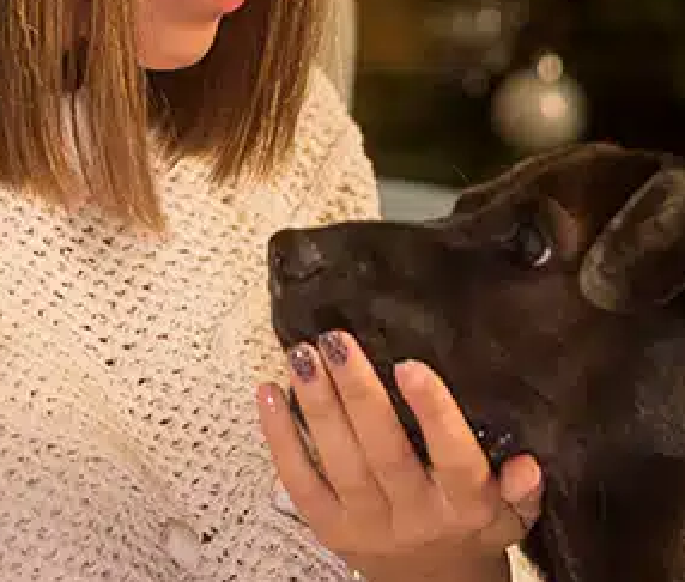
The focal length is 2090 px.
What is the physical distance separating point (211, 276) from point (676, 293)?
38 cm

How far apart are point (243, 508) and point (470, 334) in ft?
0.84

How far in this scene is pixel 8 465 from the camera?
1175mm

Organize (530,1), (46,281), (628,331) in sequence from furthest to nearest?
(530,1) > (46,281) > (628,331)

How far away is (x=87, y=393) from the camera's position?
1.25m

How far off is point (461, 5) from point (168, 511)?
2.18 m

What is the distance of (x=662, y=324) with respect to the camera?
1.07 m

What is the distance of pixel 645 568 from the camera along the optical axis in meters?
1.10

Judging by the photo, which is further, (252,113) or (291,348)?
(252,113)

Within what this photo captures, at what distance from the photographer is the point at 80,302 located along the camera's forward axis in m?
1.27

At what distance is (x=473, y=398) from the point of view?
1.08m

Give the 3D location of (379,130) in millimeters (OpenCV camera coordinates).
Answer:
(61, -263, 3416)

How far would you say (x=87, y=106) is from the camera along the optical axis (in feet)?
4.15

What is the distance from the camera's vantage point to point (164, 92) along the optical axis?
1.41 m

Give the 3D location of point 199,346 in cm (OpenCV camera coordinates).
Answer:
(-9, 3, 131)

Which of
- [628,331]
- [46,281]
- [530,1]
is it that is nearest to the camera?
[628,331]

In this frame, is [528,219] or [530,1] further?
[530,1]

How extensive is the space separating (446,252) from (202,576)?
0.90 ft

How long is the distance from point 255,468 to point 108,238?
0.17m

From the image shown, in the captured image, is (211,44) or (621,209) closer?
(621,209)

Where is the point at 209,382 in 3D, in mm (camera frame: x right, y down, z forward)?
(-83, 57, 1306)

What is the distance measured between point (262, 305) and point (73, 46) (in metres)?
0.22

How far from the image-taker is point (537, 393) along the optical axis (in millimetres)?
1079
